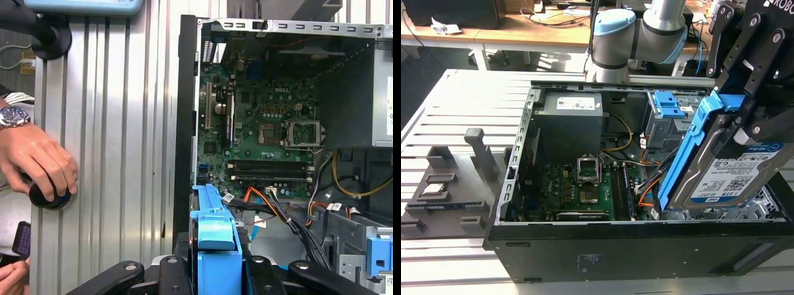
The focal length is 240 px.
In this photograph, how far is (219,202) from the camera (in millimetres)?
167

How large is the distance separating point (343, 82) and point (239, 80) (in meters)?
0.172

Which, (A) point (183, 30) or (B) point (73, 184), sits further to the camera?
(B) point (73, 184)

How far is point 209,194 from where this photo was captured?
0.619ft

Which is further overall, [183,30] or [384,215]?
[384,215]

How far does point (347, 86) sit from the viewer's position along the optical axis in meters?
0.372

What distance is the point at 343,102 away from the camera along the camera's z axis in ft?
1.252

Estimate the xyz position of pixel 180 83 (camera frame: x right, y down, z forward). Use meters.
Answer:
(-0.017, -0.081, 0.300)

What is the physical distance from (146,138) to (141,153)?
0.032 m

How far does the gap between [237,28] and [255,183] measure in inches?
10.32

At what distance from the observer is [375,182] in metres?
0.438

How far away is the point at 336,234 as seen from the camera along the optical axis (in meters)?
0.374

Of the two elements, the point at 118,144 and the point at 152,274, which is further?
the point at 118,144

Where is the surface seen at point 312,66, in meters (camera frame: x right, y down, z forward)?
(0.180, -0.128, 0.371)

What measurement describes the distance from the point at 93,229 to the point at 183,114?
0.318 meters

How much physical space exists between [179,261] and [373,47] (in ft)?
1.222

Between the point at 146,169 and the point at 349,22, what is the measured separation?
501mm

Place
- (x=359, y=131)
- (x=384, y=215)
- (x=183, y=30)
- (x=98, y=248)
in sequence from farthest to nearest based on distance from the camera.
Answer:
1. (x=98, y=248)
2. (x=384, y=215)
3. (x=359, y=131)
4. (x=183, y=30)

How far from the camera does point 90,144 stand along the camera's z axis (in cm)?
47.3

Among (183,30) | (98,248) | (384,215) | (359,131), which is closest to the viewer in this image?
(183,30)

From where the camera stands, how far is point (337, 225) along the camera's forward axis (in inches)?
14.64

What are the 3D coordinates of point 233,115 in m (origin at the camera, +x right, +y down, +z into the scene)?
(0.061, -0.056, 0.388)

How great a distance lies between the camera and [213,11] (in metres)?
0.481
